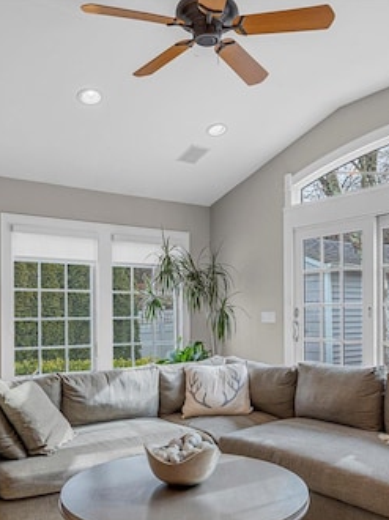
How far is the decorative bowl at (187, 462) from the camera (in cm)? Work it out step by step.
Edges: (145, 453), (220, 453)
Actual size ~ 31.1 cm
Size in pixels = 220 - 145 = 75 px
Focal length ~ 520 px
Distance = focal length * actual size / size in pixels = 520 * 31.1 / 75 = 215.6 cm
